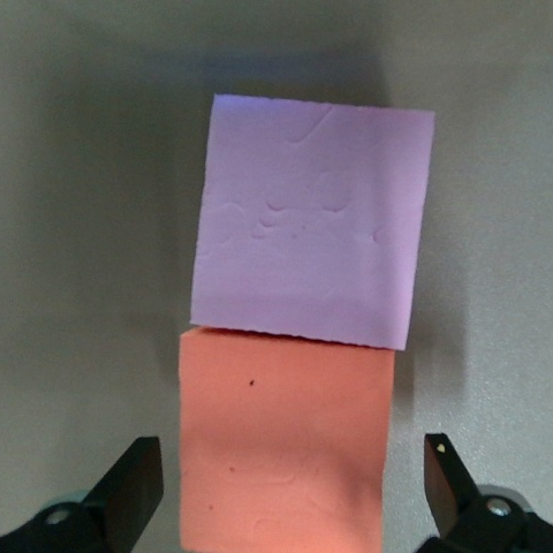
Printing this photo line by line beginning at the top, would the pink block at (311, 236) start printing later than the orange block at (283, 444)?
No

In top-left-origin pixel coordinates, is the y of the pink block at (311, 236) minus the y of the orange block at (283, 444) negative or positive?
Negative

